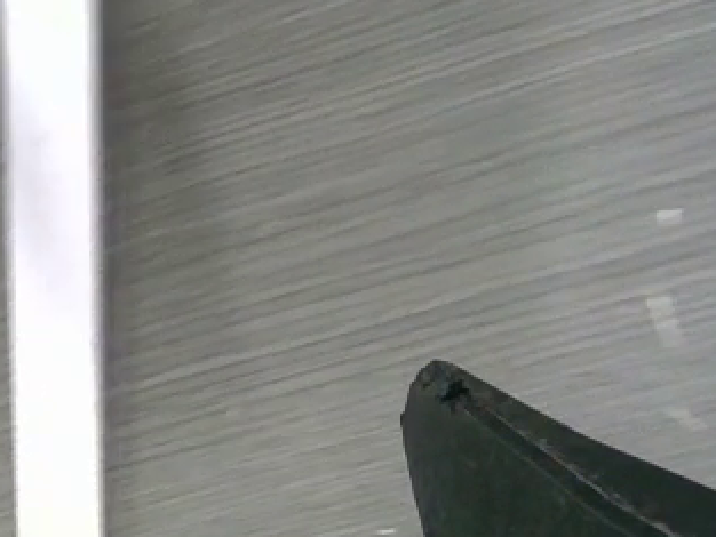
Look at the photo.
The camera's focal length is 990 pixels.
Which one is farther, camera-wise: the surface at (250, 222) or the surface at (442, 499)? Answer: That would be the surface at (250, 222).
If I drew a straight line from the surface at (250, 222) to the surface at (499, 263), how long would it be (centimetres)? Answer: ~6.0 centimetres
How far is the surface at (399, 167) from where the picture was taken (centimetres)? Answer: Estimated at 24.2 centimetres.
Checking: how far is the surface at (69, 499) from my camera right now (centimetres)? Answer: The camera is 25.1 centimetres from the surface at (69, 499).
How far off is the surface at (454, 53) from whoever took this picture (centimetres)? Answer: Around 23.8 centimetres.
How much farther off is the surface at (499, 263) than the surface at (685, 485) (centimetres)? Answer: Roughly 14.7 centimetres farther from the camera.
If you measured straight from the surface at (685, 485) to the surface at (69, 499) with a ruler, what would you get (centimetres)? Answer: About 18.6 centimetres, straight-line.
